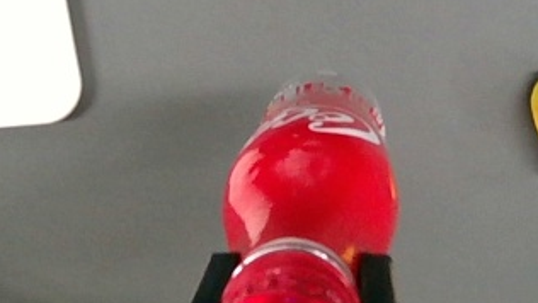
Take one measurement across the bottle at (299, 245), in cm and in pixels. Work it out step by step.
True size ≈ 3.9 cm
Opposite edges: (229, 241), (386, 252)
Size in the image = √((386 − 229)² + (252 − 241)²) = 157 px
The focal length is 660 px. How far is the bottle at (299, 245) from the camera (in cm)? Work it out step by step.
Distance = focal length × true size ÷ size in the image = 660 × 3.9 ÷ 157 = 16.4 cm
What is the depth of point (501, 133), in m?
0.546
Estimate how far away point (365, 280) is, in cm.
13.2
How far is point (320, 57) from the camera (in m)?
0.530
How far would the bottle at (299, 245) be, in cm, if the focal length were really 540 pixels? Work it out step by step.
Distance = focal length × true size ÷ size in the image = 540 × 3.9 ÷ 157 = 13.4 cm
